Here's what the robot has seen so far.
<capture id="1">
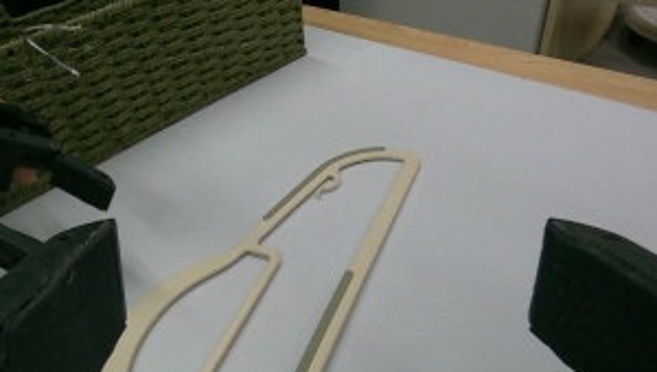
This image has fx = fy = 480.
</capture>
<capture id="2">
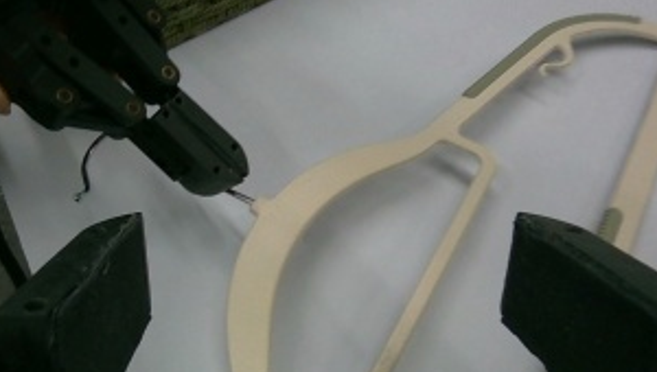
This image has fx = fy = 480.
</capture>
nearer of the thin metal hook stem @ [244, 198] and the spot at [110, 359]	the spot at [110, 359]
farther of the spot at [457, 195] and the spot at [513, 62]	the spot at [513, 62]
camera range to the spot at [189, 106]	7 in
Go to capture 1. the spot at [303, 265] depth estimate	12 in
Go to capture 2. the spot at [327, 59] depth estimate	11 in
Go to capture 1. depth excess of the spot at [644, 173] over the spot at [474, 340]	4 in
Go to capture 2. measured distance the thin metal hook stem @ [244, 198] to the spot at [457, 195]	4 in
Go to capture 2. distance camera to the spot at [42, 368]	2 in
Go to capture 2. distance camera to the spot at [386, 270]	8 in
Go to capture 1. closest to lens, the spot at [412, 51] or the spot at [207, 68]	the spot at [207, 68]
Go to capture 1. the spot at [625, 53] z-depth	69 in
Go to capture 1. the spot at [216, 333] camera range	10 in
